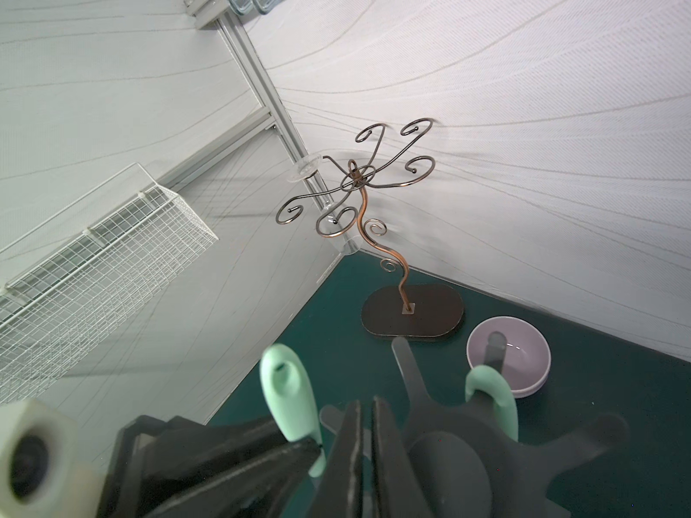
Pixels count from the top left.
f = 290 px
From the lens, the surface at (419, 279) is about 26.8 inches away.
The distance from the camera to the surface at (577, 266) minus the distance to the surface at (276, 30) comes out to -2.8 inches.
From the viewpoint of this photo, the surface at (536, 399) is 17.0 inches away.
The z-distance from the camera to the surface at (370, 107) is 18.4 inches.
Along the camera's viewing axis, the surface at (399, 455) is 2.8 inches out.
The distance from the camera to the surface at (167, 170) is 21.5 inches.
